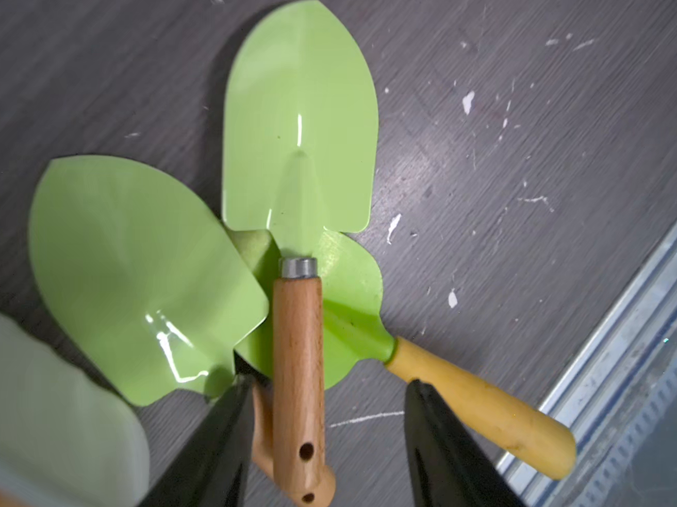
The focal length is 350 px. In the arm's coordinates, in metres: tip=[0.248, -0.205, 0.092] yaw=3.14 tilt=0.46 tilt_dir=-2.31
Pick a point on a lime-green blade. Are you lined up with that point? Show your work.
Lime-green blade: pixel (150, 291)
Going straight down, the gripper lands at: (286, 328)
Gap right in the picture ≈ -0.050 m
Gap up in the picture ≈ 0.015 m
Picture right, in the arm's axes = (cos(yaw), sin(yaw)) = (cos(3.14), sin(3.14)) = (-1.000, 0.002)
Picture up, in the arm's axes = (-sin(yaw), cos(yaw)) = (-0.002, -1.000)
Move = gap right * picture right + gap up * picture up = -0.050 * (-1.000, 0.002) + 0.015 * (-0.002, -1.000) = (0.050, -0.015) m
New position = tip + move = (0.248, -0.205) + (0.050, -0.015) = (0.298, -0.220) m
Length of the move = sqrt(0.050^2 + (-0.015)^2) = 0.052 m
Lined up (within 0.02 m)? 0.052 >= 0.02, so no
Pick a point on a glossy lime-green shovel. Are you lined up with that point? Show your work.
Glossy lime-green shovel: pixel (301, 117)
Going straight down, the gripper lands at: (286, 328)
Gap right in the picture ≈ 0.012 m
Gap up in the picture ≈ 0.080 m
Picture right, in the arm's axes = (cos(yaw), sin(yaw)) = (cos(3.14), sin(3.14)) = (-1.000, 0.002)
Picture up, in the arm's axes = (-sin(yaw), cos(yaw)) = (-0.002, -1.000)
Move = gap right * picture right + gap up * picture up = 0.012 * (-1.000, 0.002) + 0.080 * (-0.002, -1.000) = (-0.012, -0.080) m
New position = tip + move = (0.248, -0.205) + (-0.012, -0.080) = (0.236, -0.285) m
Length of the move = sqrt((-0.012)^2 + (-0.080)^2) = 0.081 m
Lined up (within 0.02 m)? 0.081 >= 0.02, so no
